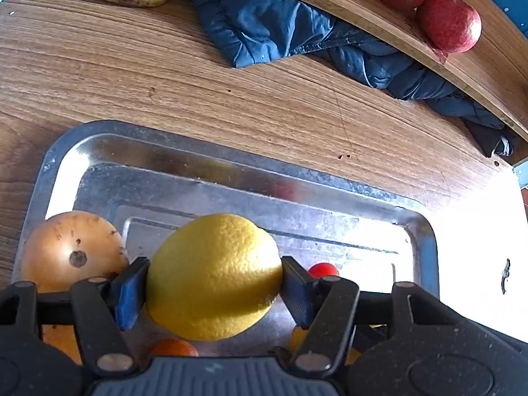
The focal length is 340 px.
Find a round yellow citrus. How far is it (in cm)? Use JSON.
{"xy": [214, 276], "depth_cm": 11.5}
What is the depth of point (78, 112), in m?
0.20
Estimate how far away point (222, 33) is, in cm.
24.5
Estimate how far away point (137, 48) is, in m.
0.23
